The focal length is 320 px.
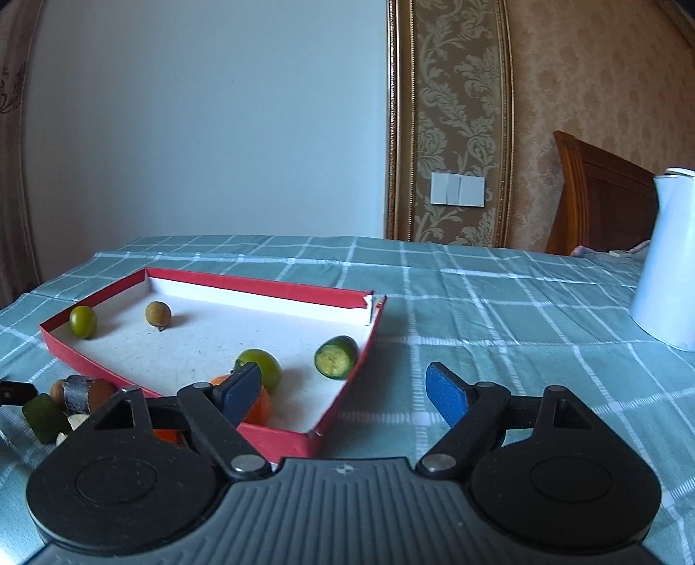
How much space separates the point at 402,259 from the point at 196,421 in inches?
19.82

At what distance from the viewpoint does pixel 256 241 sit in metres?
0.639

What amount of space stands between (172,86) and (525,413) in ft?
3.391

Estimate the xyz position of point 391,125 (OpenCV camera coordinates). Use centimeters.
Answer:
(12.0, -42.0, 75.6)

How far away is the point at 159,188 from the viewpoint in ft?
2.654

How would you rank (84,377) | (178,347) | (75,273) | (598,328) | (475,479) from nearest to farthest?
1. (475,479)
2. (84,377)
3. (178,347)
4. (598,328)
5. (75,273)

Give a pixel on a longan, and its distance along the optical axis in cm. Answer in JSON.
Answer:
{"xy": [157, 313], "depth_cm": 29.5}

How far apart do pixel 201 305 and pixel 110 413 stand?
310 millimetres

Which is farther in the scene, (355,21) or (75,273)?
(355,21)

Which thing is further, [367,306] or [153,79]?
[153,79]

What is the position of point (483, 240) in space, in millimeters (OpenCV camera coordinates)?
(424, -149, 925)

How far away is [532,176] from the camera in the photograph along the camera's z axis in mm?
929

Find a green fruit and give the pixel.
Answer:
(261,363)

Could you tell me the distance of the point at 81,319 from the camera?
0.261 meters

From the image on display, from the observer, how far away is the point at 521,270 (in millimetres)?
504

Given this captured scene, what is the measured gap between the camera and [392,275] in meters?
0.473

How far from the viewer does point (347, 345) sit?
0.249m

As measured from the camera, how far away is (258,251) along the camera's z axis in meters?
0.581

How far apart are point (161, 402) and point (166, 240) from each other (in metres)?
0.722
